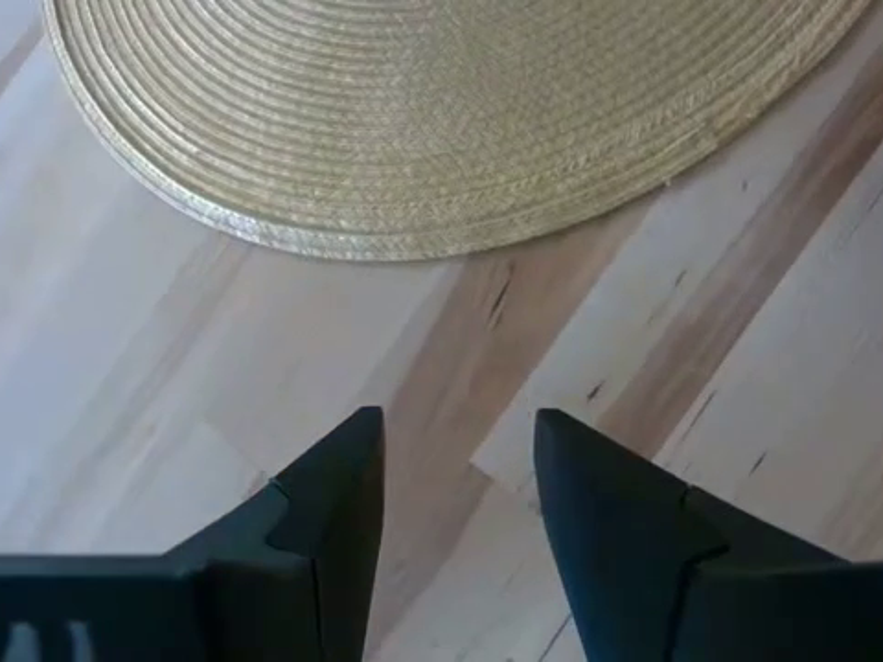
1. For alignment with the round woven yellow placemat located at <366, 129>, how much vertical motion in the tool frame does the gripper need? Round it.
Up by 0.05 m.
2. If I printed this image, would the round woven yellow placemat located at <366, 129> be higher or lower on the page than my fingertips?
Higher.
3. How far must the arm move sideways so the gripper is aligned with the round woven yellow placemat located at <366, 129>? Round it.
Left by 0.03 m.
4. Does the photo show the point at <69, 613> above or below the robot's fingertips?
Below.
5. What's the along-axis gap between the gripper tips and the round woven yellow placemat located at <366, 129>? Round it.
Roughly 0.13 m.
